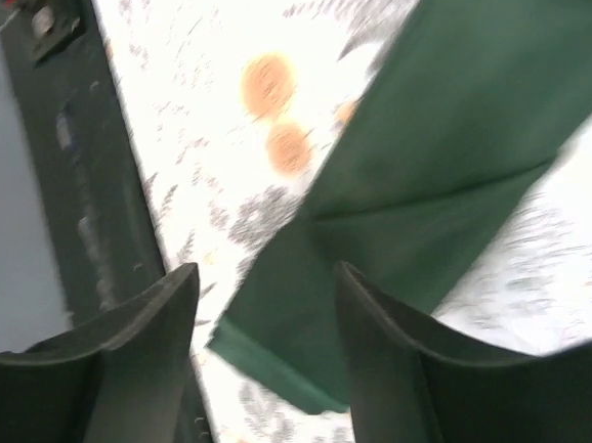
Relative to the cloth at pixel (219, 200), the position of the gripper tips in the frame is lower.
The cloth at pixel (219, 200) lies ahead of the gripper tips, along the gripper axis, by 9.6 cm.
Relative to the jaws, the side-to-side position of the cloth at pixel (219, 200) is 3.1 cm to the left.
